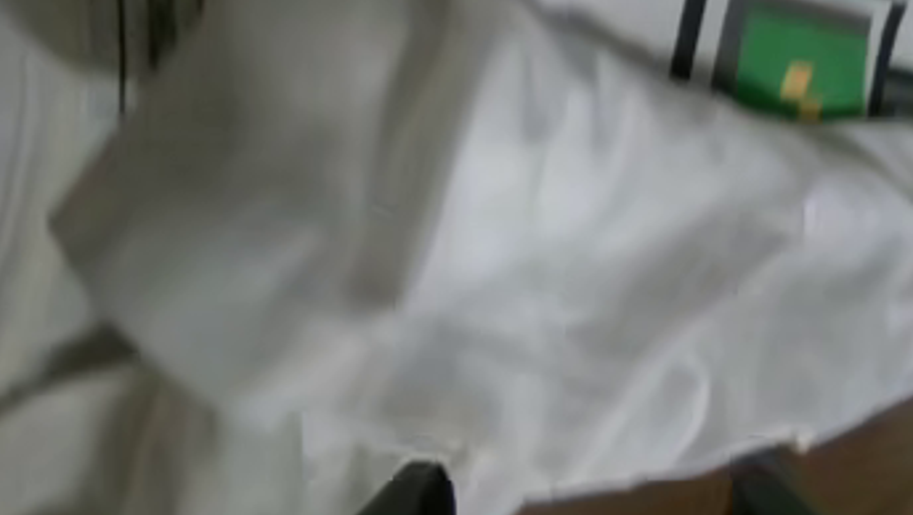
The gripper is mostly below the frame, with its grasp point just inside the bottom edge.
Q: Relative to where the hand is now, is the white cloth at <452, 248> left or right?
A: Pretty sure it's left.
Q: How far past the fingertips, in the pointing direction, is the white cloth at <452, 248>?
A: Close to 0.077 m.
